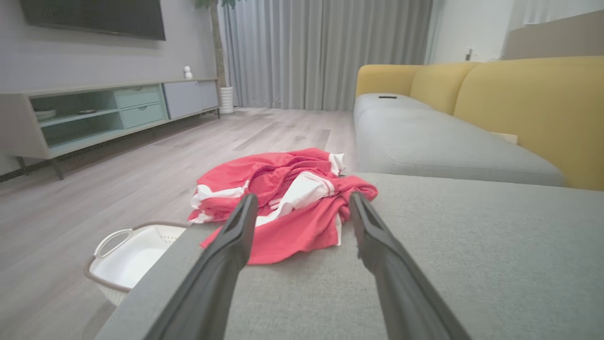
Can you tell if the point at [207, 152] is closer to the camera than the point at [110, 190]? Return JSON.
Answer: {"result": false}
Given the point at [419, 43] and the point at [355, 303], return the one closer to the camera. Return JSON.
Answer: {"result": "point at [355, 303]"}
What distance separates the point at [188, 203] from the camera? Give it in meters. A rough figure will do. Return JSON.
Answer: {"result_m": 1.1}
